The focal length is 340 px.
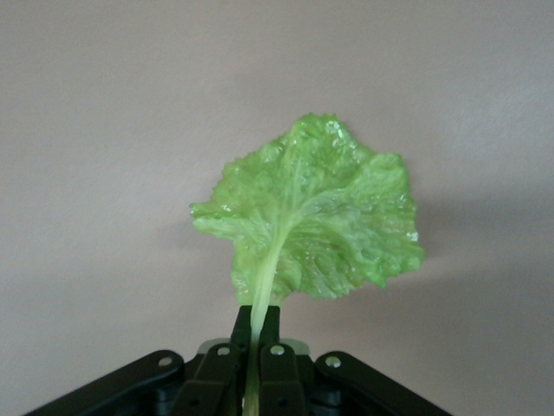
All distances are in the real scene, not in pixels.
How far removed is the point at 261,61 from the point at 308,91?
0.039 meters

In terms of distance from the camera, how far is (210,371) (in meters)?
0.103

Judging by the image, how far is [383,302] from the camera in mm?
229

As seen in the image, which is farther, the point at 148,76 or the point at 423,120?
the point at 148,76

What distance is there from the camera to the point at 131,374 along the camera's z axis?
0.104 metres

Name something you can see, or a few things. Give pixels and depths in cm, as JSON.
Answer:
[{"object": "lettuce", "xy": [312, 212], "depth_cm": 16.2}]

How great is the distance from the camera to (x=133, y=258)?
0.248m

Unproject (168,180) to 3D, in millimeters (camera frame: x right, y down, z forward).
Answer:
(-81, -23, 243)

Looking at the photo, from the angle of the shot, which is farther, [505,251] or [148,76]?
[148,76]

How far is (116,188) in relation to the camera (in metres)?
0.248

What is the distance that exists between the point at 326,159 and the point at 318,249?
48 mm

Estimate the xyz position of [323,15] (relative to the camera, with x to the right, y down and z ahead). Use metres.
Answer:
(0.030, -0.135, 0.228)

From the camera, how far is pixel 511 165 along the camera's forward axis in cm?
21.8

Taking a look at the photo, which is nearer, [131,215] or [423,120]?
[423,120]

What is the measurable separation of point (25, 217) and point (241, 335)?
225 millimetres

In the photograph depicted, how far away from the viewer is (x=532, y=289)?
0.218m

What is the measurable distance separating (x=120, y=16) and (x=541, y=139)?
30.3 centimetres

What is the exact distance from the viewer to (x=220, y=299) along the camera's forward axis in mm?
242
